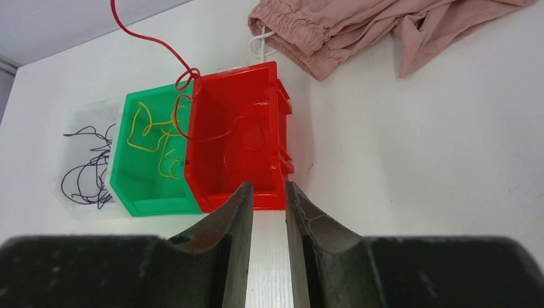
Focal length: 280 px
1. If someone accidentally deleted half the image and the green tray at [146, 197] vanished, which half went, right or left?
left
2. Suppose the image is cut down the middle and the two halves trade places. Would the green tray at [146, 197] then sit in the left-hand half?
no
